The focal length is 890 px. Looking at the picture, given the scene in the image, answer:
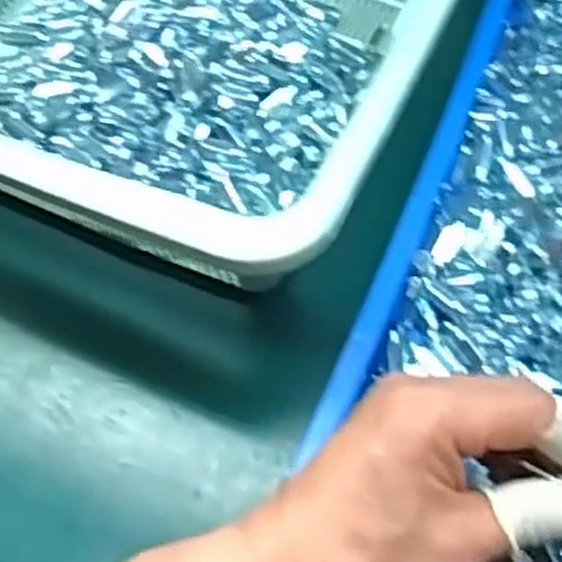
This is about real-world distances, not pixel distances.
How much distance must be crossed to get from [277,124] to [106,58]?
0.377ft

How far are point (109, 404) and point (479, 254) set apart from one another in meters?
0.21

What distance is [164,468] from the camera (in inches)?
17.57

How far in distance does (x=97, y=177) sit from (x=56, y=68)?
0.17m

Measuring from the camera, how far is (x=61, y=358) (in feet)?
1.58

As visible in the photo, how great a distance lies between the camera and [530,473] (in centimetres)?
35.9

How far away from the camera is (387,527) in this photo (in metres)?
0.33

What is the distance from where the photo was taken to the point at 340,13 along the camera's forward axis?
0.58 m

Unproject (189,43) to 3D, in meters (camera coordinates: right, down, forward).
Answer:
(-0.057, -0.147, 0.535)

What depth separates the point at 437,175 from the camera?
1.572 feet

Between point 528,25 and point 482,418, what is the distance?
12.29 inches

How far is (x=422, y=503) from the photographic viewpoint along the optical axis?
0.33 meters

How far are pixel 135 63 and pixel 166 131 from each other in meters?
0.06

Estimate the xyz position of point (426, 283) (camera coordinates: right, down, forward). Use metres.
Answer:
(0.076, 0.000, 0.472)

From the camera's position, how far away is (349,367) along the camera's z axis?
0.42 meters

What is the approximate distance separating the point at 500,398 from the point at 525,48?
0.28m

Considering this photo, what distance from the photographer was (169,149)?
489 mm

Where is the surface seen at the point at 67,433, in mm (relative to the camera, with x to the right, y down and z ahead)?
(-107, 74, 461)
